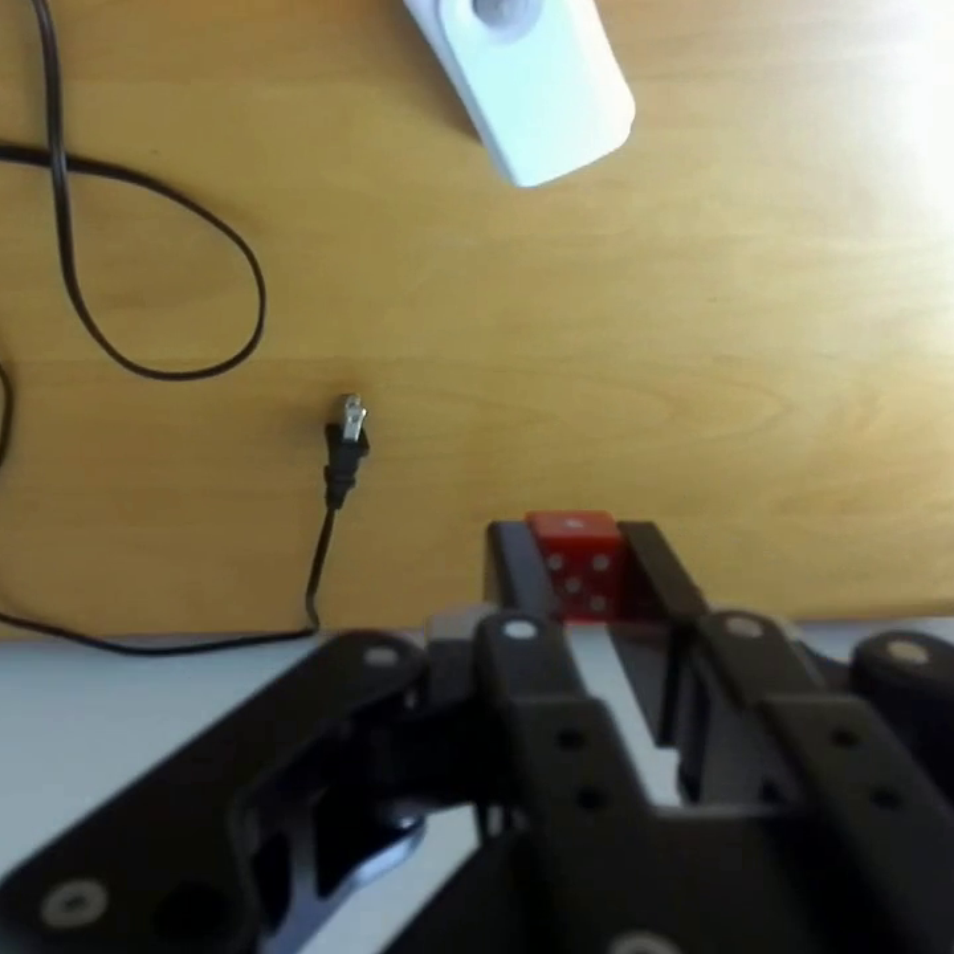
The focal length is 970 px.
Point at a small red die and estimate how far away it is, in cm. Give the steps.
Pixel: (578, 538)
Edges: (575, 512), (575, 620)
Size in pixels = 620 − 512 = 108 px
True size ≈ 1.8 cm
Distance from the camera = focal length × true size / size in pixels = 970 × 1.8 / 108 = 16.2 cm
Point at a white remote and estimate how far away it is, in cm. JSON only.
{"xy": [525, 54], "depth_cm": 27.6}
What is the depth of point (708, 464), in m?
0.475
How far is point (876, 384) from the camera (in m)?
0.437
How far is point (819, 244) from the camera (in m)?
0.377
